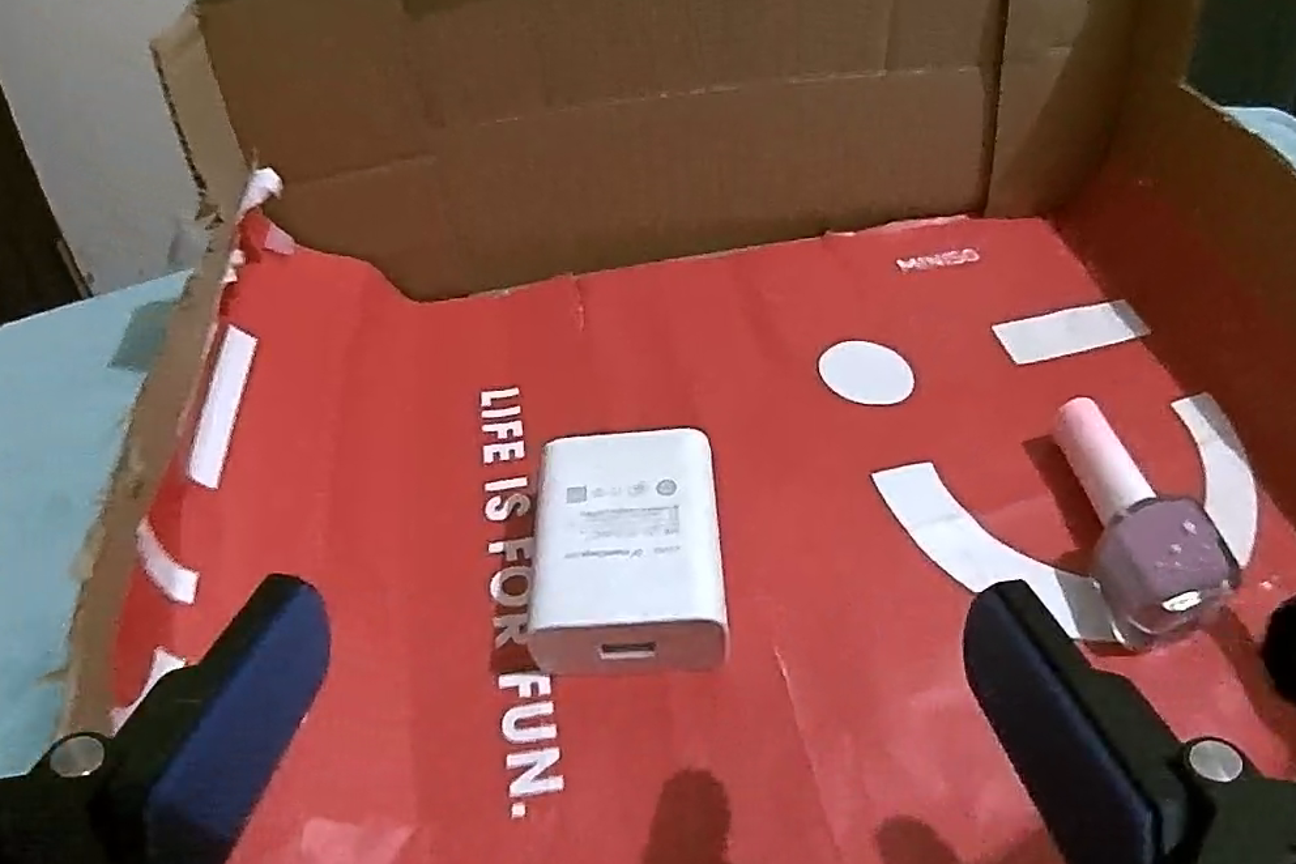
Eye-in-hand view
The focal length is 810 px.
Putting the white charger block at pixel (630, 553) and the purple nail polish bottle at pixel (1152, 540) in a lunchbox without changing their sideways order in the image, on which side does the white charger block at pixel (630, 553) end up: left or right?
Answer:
left
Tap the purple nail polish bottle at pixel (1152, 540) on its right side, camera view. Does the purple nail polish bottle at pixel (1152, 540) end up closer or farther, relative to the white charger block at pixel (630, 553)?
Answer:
closer
